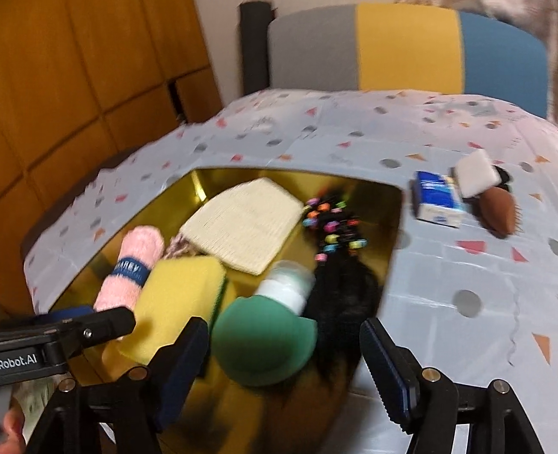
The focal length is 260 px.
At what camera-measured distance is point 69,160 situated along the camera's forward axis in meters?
0.72

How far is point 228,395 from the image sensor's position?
158 mm

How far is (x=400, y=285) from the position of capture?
20.7 cm

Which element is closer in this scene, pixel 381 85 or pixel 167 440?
pixel 167 440

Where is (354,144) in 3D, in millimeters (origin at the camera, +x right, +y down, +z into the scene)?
(133, -148, 439)

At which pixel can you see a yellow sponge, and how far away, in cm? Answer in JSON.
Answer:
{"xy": [175, 297], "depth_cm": 19.5}

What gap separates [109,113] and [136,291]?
0.99 metres

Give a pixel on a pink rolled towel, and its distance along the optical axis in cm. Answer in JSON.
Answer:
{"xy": [131, 269], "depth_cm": 23.0}

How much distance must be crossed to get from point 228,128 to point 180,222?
353mm

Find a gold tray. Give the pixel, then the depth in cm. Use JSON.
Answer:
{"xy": [379, 217], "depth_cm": 25.5}

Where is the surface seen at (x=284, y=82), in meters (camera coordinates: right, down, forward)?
(0.019, -0.599, 0.971)

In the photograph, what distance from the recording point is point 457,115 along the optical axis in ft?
1.75

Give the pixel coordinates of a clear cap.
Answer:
(296, 276)

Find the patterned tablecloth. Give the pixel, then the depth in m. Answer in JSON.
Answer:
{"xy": [477, 294], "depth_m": 0.182}

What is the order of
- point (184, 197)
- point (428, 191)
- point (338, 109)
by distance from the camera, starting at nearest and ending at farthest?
point (428, 191)
point (184, 197)
point (338, 109)

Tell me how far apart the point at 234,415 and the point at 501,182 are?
1.271ft

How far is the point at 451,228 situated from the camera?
24.9cm

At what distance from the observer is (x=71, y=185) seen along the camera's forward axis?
2.447 feet

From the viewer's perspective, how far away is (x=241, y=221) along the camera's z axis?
25.6 centimetres

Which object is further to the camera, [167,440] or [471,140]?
[471,140]

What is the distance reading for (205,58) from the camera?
49.26 inches

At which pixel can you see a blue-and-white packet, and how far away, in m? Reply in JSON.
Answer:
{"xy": [437, 199], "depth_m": 0.253}

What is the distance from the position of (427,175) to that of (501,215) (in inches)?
4.19
